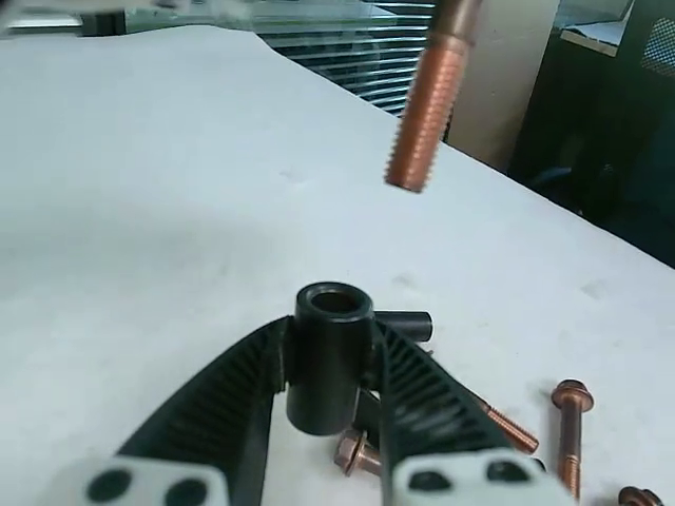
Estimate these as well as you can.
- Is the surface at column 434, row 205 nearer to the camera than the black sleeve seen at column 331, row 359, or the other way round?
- The black sleeve seen at column 331, row 359 is closer.
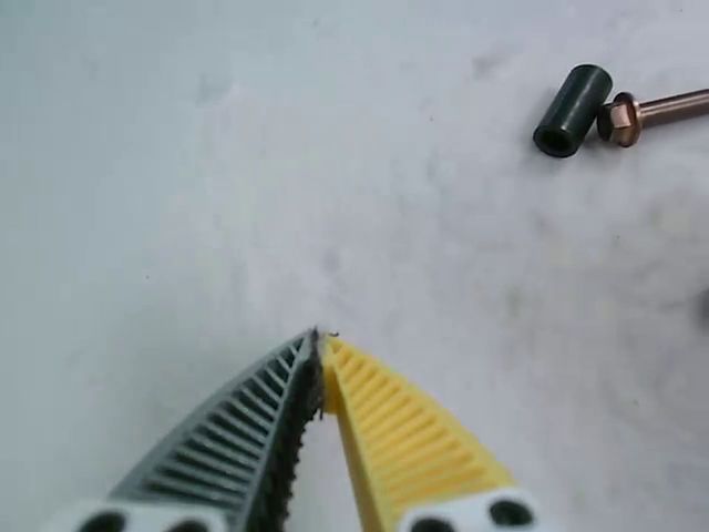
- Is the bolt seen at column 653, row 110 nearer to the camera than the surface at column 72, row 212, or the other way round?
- The bolt seen at column 653, row 110 is closer.
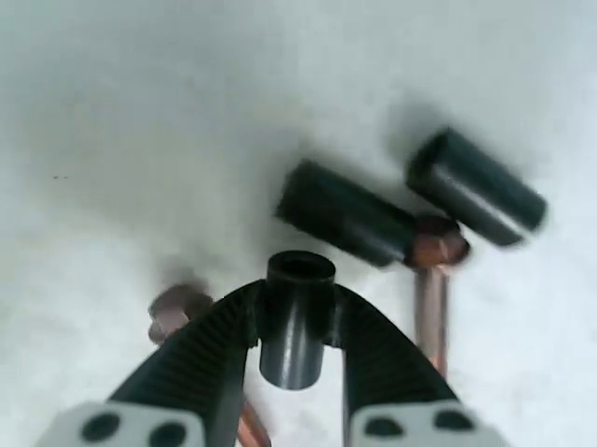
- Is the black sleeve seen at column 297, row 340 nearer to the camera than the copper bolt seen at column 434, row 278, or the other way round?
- The black sleeve is closer.
